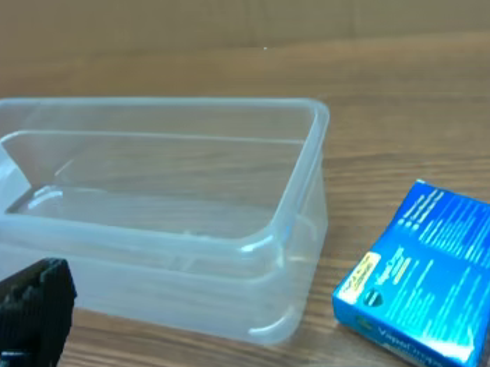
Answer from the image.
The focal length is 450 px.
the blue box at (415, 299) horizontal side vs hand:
Right.
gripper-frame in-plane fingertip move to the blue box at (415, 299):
Right 7 cm, down 12 cm.
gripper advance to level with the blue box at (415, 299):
11 cm.
